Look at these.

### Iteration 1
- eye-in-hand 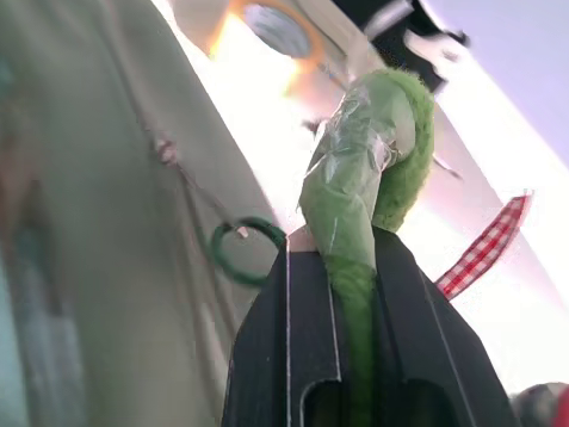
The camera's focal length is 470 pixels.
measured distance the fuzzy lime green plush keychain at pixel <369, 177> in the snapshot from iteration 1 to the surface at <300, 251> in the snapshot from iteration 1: 1.8 cm.

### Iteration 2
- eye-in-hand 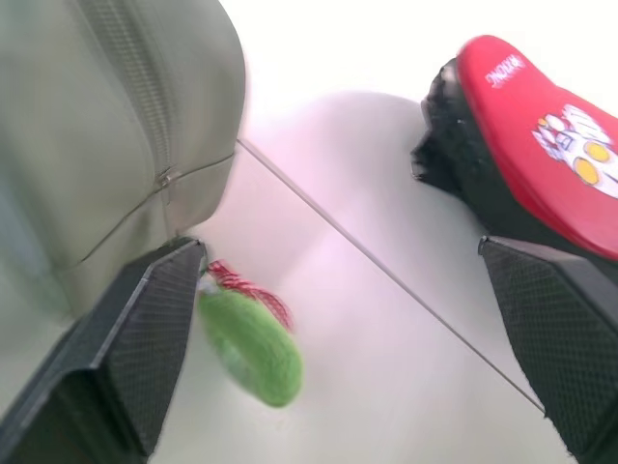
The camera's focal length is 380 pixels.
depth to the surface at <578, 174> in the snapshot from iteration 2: 23.9 cm.
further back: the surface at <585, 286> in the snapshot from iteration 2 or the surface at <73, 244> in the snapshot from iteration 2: The surface at <73, 244> in the snapshot from iteration 2.
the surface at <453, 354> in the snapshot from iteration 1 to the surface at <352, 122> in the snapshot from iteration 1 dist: 4.5 cm.
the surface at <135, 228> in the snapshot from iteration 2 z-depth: 11.7 cm.
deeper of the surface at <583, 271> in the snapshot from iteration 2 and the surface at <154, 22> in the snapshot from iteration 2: The surface at <154, 22> in the snapshot from iteration 2.
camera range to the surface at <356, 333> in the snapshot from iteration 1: 6.5 cm.
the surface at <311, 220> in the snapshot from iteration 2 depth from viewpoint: 25.3 cm.
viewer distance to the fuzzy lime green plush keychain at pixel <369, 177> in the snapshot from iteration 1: 8.1 cm.
